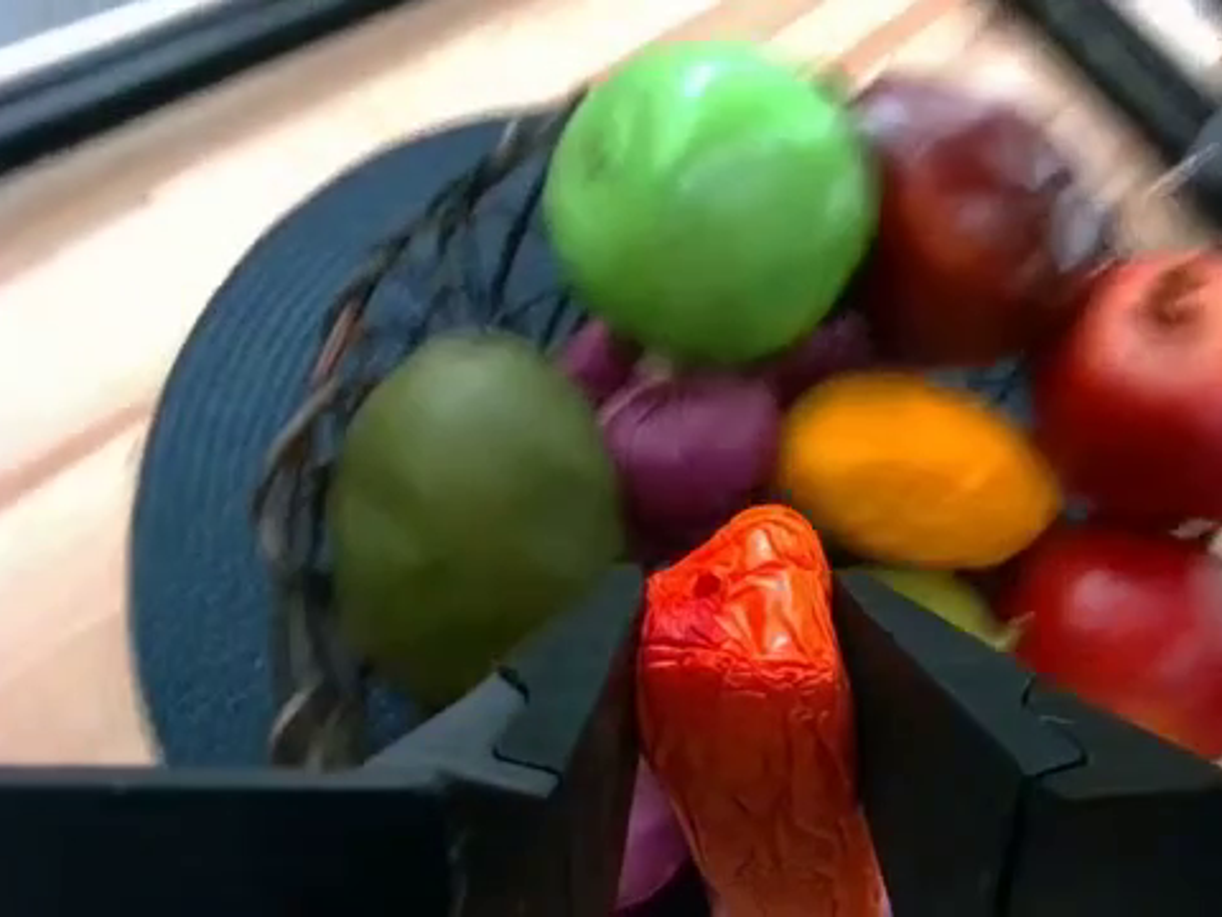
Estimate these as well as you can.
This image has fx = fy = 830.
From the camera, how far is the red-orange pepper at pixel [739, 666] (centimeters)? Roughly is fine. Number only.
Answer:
9
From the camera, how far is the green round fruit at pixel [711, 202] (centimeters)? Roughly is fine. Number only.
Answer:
19
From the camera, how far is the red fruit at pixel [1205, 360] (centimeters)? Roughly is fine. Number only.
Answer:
21
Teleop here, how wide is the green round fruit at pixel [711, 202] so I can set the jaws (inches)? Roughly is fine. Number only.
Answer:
3
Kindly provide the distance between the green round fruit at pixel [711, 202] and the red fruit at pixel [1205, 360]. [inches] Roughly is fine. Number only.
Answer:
5
